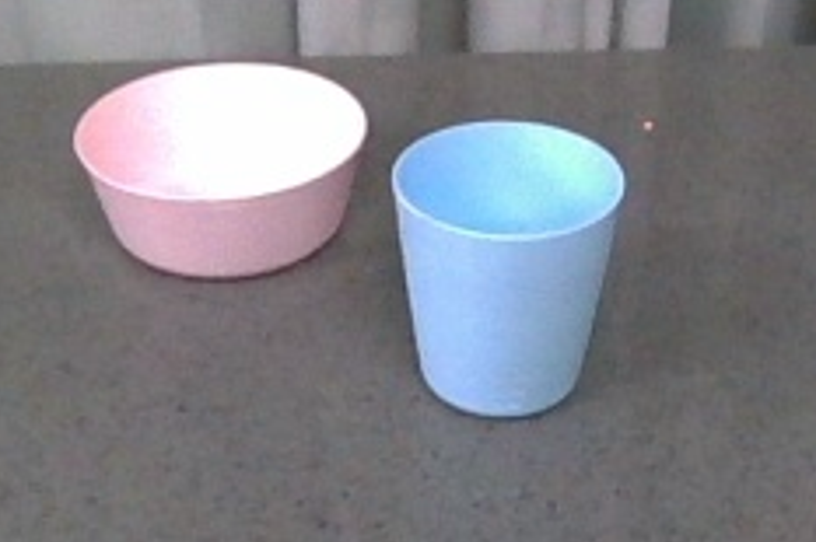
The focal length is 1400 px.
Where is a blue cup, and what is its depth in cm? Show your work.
Position in the image: (506, 204)
Edges: (507, 124), (507, 414)
Apparent span = 414 - 124 = 290 px
True span ≈ 10.4 cm
Distance = focal length × true span / apparent span = 1400 × 10.4 / 290 = 50.2 cm
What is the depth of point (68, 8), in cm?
74.0
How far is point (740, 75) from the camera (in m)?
0.721
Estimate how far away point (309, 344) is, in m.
0.527
